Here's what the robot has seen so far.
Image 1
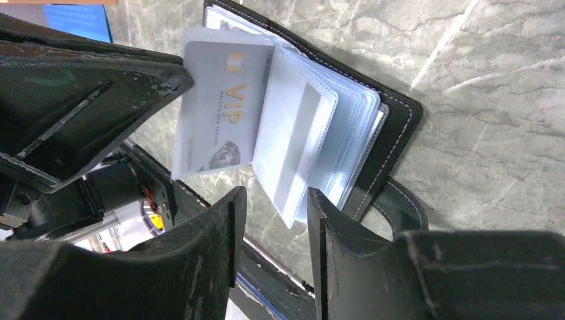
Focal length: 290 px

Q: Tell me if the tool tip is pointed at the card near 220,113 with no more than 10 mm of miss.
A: No
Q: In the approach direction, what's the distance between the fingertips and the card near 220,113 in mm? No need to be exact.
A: Approximately 45 mm
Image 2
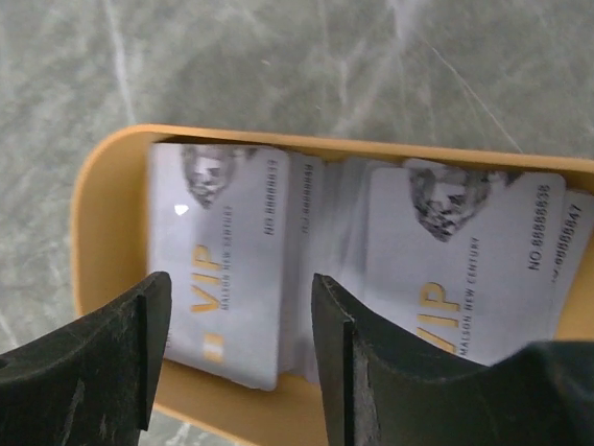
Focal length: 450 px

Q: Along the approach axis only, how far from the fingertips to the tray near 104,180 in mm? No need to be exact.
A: Approximately 40 mm
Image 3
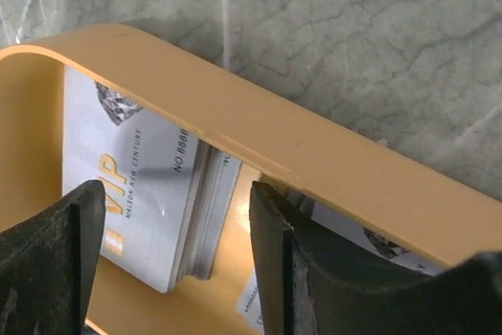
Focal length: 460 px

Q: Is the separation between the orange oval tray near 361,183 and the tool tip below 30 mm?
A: No
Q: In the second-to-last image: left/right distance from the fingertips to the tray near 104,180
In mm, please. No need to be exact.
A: Left by 51 mm
